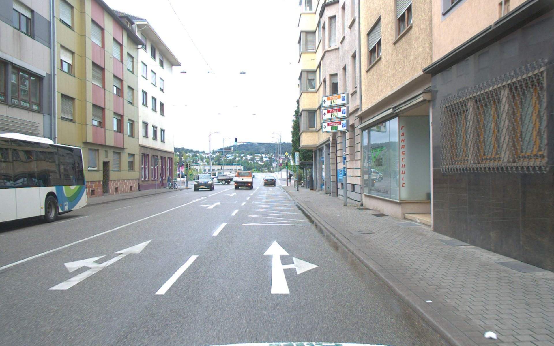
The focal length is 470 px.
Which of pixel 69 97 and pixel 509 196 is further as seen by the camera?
pixel 69 97

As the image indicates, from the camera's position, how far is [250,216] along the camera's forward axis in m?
18.1

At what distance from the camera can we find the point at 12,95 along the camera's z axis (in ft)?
76.5

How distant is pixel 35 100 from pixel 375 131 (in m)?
20.1

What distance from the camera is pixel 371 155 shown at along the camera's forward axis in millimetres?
21161

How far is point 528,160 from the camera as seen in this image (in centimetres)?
765

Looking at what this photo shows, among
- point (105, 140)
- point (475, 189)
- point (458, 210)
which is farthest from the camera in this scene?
point (105, 140)

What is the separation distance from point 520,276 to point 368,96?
43.6ft

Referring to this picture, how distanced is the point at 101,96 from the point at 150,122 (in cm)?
1573

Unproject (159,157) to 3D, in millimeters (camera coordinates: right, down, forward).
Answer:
(-14238, -1376, 54548)

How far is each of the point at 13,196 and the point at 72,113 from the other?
60.0ft

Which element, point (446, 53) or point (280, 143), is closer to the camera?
point (446, 53)

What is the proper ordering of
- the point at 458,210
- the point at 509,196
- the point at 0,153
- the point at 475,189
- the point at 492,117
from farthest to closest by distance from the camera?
the point at 0,153 → the point at 458,210 → the point at 475,189 → the point at 492,117 → the point at 509,196

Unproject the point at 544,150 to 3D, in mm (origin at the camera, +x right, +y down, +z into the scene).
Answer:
(3869, -283, 6858)

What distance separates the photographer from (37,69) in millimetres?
25739

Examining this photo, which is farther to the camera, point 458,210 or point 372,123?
point 372,123

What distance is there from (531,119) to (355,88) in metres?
15.6

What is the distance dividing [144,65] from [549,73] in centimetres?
4660

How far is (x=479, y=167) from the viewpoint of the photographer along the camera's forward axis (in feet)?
29.5

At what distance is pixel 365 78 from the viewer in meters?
19.6

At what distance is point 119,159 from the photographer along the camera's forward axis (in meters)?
40.4

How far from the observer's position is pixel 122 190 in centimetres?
4070

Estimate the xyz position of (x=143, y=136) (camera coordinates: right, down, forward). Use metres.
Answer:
(-14.08, -3.33, 47.70)
